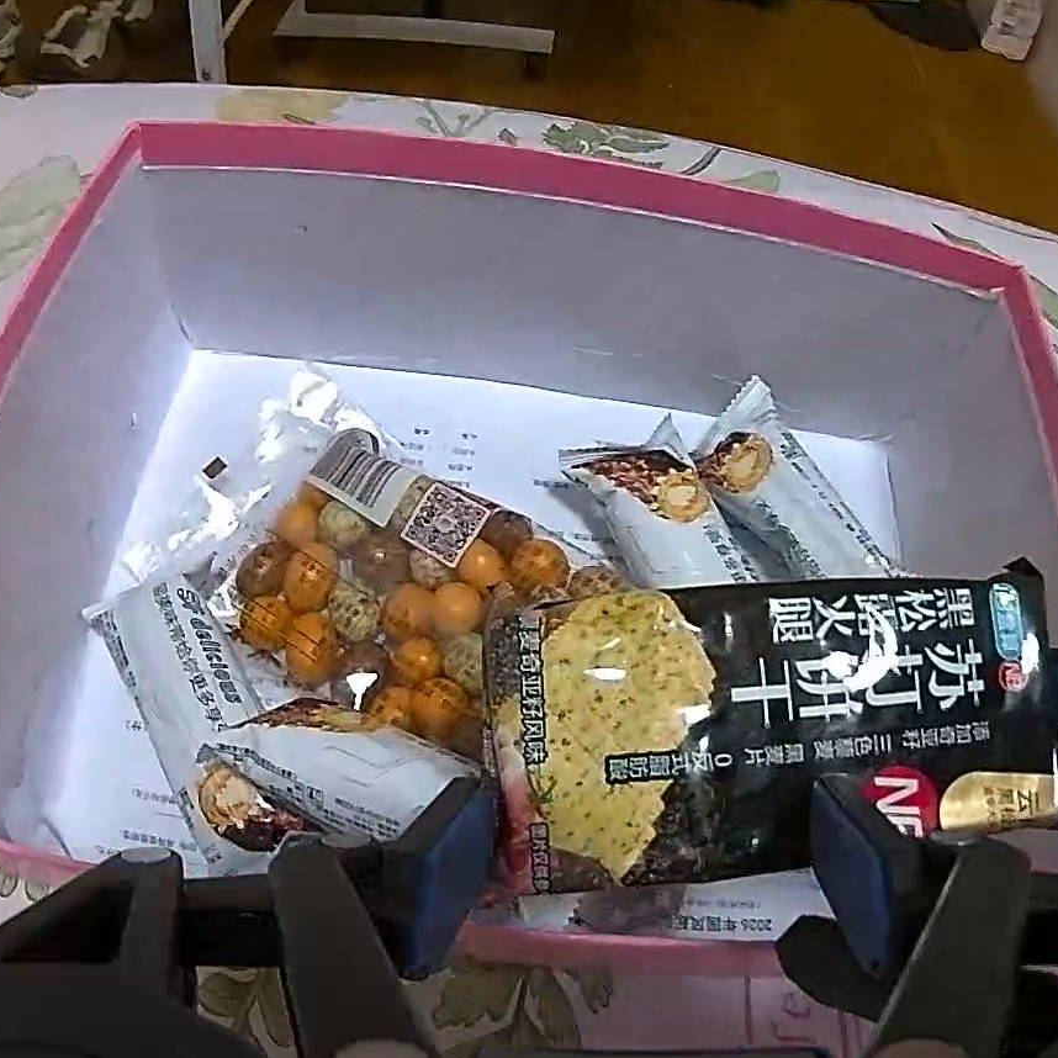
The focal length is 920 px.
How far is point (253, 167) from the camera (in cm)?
23.4
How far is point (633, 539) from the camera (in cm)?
28.8
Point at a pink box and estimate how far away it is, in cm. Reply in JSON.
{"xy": [217, 258], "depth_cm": 26.4}
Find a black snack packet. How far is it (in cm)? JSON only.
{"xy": [664, 731], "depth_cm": 15.7}
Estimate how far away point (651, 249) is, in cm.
26.7
